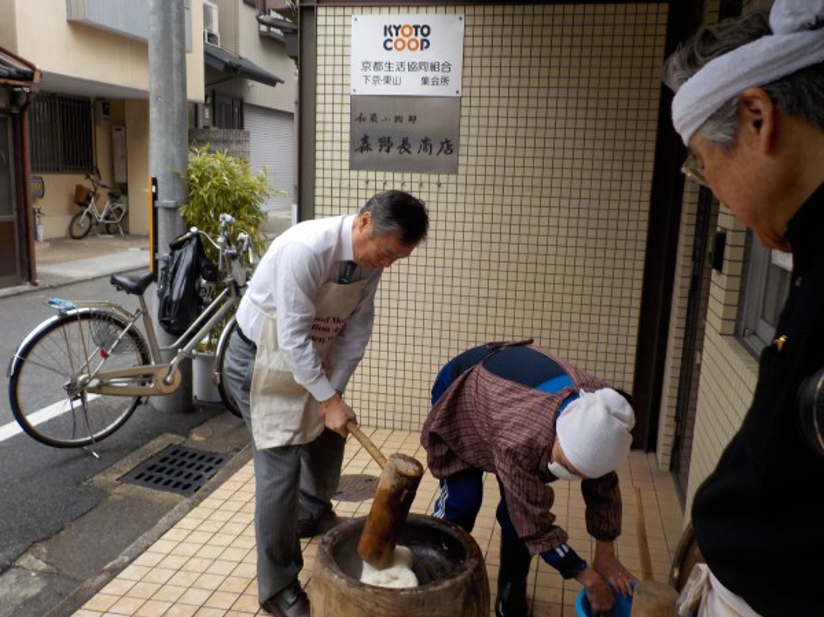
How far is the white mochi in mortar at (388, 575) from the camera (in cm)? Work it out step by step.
Edge pixels: (359, 579), (417, 579)
True size ≈ 20.4 cm
Size in pixels = 417 - 359 = 58 px
Focal length ≈ 710 px
Distance = focal length * true size / size in pixels = 710 * 20.4 / 58 = 249.7 cm
